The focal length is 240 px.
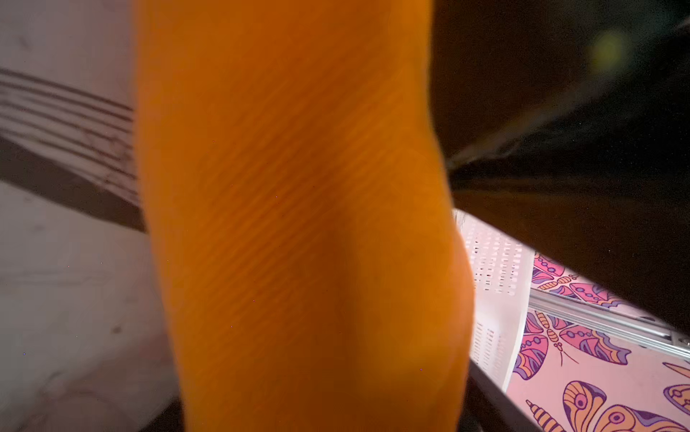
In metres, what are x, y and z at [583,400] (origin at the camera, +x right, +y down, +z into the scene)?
(0.475, 0.341, 0.472)

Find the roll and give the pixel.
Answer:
[299, 224]

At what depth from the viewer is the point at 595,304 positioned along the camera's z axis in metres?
0.52

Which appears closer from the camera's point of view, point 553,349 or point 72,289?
point 72,289

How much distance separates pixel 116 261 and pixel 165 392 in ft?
0.14

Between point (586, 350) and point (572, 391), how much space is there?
9.0 cm

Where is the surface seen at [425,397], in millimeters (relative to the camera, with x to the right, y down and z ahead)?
(19, 39, 55)

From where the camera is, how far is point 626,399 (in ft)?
1.48

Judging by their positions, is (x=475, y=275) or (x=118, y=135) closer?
(x=118, y=135)

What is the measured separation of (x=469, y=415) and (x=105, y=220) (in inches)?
4.04

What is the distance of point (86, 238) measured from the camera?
0.06 m

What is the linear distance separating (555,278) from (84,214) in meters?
0.73

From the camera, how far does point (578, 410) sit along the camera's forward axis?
466 millimetres

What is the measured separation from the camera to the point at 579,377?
49.4cm

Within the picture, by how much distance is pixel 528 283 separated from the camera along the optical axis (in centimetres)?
30.6

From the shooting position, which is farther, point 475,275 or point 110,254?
point 475,275

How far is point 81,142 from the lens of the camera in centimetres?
5.2

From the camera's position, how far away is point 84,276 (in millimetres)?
57
